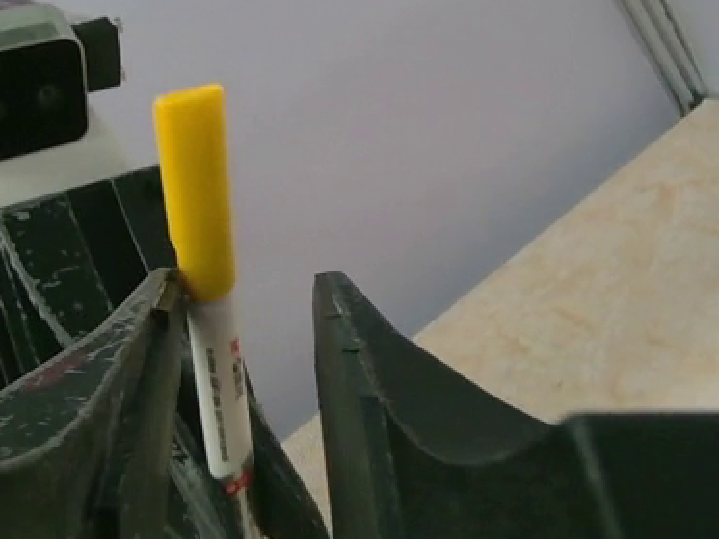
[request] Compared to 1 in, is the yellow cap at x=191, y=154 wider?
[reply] No.
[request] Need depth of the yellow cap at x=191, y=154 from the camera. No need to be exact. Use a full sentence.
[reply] The estimated depth of the yellow cap at x=191, y=154 from the camera is 5 in.
